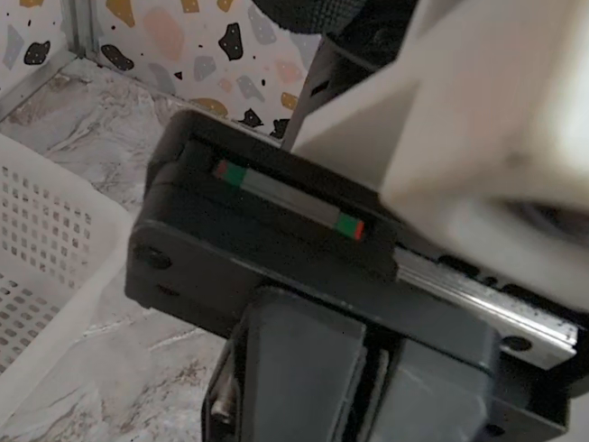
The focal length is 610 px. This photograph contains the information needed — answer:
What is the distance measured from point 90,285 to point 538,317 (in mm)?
346

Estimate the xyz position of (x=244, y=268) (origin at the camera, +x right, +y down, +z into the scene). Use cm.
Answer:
(-0.9, 0.8, 10.7)

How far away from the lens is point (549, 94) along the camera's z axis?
4.2cm

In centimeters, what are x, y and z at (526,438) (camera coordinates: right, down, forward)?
(5.2, 4.7, 13.8)

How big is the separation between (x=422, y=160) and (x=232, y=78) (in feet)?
2.431

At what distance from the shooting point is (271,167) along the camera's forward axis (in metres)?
0.118

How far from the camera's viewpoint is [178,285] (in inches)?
4.67

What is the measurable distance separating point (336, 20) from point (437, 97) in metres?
0.107

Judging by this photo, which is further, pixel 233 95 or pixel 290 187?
pixel 233 95

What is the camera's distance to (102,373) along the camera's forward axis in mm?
482

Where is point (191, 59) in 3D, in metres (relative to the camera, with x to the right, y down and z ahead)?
(-0.132, -0.183, 0.782)

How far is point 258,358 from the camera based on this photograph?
0.334 ft

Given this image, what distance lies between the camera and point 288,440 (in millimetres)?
99

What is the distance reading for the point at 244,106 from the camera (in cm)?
79.4

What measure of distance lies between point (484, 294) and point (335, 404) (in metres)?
0.039

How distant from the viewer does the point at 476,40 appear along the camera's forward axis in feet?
0.187

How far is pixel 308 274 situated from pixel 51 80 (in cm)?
69.4

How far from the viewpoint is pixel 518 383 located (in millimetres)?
133

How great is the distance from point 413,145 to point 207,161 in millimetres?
61
